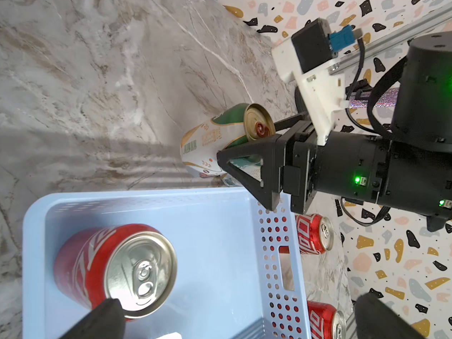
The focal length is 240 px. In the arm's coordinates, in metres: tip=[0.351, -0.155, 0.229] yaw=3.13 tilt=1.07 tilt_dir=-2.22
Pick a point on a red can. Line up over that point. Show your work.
Red can: at (86, 263)
Going straight down, the gripper lands at: (126, 287)
Error right in the image: about -0.022 m
Error up in the image: about 0.014 m
Image right, in the arm's axes = (cos(yaw), sin(yaw)) = (cos(3.13), sin(3.13)) = (-1.000, 0.012)
Image up, in the arm's axes = (-sin(yaw), cos(yaw)) = (-0.012, -1.000)
Move = error right * image right + error up * image up = -0.022 * (-1.000, 0.012) + 0.014 * (-0.012, -1.000) = (0.022, -0.014) m
Target = tip + move = (0.351, -0.155) + (0.022, -0.014) = (0.373, -0.169) m
Distance to move = sqrt(0.022^2 + (-0.014)^2) = 0.026 m
Already lined up (within 0.02 m)? 0.026 >= 0.02, so no
